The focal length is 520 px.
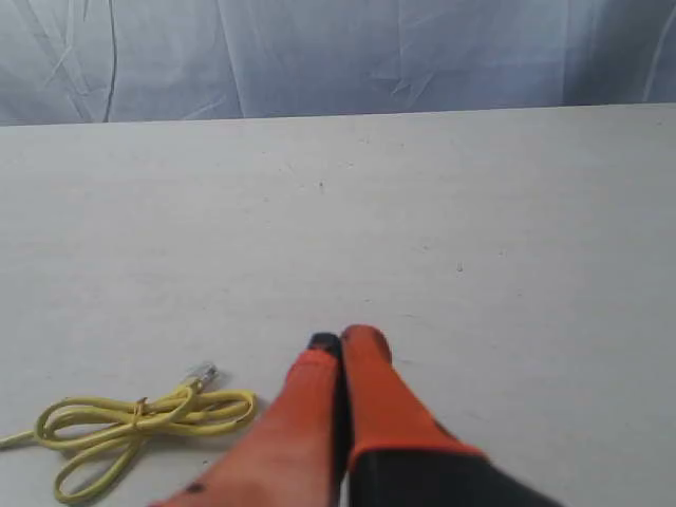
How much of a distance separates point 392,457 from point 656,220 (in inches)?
18.93

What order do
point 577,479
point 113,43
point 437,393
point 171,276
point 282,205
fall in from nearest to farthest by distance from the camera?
1. point 577,479
2. point 437,393
3. point 171,276
4. point 282,205
5. point 113,43

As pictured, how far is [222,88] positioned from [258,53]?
0.259ft

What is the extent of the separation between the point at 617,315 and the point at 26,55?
33.25 inches

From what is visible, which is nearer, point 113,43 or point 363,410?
point 363,410

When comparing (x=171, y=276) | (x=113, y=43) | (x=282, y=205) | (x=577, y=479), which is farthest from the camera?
(x=113, y=43)

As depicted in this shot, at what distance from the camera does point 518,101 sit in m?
0.738

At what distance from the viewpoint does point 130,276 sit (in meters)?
0.436

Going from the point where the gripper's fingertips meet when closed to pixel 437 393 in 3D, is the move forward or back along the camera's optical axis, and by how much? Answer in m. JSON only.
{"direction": "forward", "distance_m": 0.206}

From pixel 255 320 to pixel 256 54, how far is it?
478 mm

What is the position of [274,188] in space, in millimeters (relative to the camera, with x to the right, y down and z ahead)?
(-66, -48, 545)

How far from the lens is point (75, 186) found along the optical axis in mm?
563

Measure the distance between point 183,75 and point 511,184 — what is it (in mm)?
505

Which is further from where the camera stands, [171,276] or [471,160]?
[471,160]

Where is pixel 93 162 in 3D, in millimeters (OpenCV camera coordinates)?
(-282, -84, 609)

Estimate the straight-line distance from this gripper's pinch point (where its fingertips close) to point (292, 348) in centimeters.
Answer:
25.0

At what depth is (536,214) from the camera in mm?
481

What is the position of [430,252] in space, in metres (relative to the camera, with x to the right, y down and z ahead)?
(0.080, 0.016, 0.443)

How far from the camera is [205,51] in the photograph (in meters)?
0.747

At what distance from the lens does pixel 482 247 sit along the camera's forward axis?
44.4 centimetres

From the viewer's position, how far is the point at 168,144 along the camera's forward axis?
641mm

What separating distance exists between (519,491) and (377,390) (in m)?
0.032

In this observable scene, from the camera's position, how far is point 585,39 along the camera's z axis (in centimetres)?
68.0

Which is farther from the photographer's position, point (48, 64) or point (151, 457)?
point (48, 64)

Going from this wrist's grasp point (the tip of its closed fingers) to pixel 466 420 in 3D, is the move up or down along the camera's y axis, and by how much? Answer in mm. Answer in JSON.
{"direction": "down", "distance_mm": 77}

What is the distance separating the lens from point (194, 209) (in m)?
0.517

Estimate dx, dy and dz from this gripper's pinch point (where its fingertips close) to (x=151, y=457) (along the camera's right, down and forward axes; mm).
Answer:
(-106, 92, 176)
